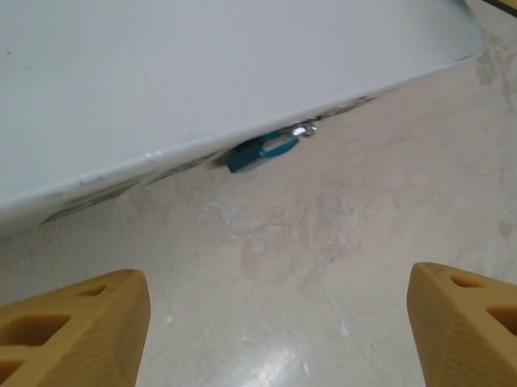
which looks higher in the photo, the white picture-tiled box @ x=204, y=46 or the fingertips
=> The white picture-tiled box @ x=204, y=46
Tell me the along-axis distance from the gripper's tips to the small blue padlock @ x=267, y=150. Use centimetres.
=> 7 cm
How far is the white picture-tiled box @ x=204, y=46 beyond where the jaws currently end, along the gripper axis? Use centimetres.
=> 3 cm
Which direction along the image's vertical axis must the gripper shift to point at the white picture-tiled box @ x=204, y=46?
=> Up
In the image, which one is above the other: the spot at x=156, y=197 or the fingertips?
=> The spot at x=156, y=197
